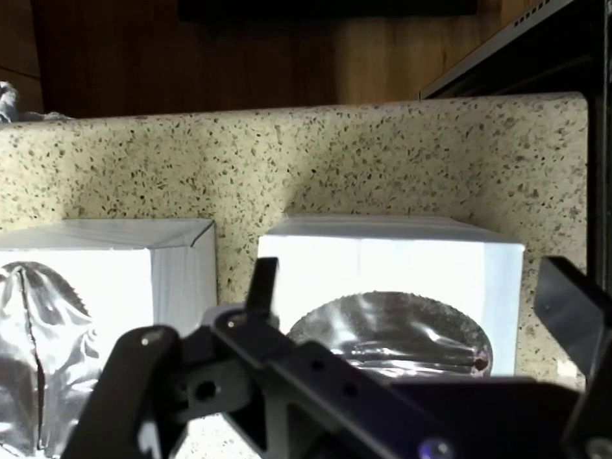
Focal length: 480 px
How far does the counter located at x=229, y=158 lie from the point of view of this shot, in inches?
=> Its depth is about 13.4 inches.
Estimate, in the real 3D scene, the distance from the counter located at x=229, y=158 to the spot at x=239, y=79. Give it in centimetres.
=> 88.3 centimetres or so.
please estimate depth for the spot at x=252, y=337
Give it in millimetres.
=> Roughly 109 millimetres from the viewpoint.
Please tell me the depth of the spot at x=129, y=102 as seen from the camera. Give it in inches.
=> That's 46.1 inches.
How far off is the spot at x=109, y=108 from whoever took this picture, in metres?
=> It's 1.174 metres away.
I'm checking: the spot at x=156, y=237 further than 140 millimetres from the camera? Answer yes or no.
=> Yes
